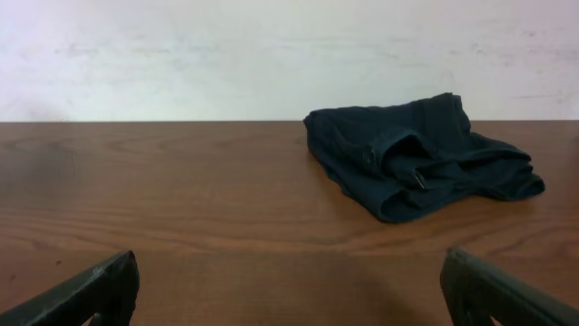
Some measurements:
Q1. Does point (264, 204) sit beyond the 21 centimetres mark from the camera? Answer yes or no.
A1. Yes.

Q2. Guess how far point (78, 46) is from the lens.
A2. ~55.4 centimetres.

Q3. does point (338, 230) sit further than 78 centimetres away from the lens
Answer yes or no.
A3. No.

